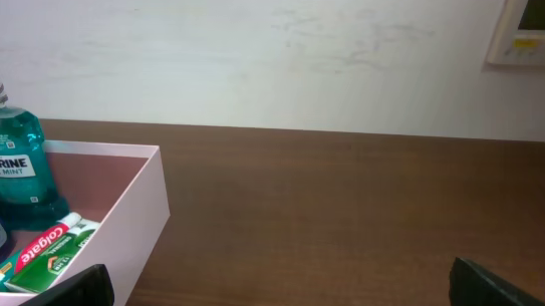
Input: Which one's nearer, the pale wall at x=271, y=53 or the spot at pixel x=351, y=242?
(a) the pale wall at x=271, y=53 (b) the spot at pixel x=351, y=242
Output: (b)
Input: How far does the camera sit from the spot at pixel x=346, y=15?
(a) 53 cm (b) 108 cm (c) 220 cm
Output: (a)
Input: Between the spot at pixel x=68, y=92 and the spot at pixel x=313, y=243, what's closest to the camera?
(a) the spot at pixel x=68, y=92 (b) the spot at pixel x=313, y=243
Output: (b)
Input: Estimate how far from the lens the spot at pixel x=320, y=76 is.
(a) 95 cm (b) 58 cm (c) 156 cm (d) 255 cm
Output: (b)
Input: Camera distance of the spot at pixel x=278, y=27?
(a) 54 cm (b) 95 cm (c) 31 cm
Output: (a)
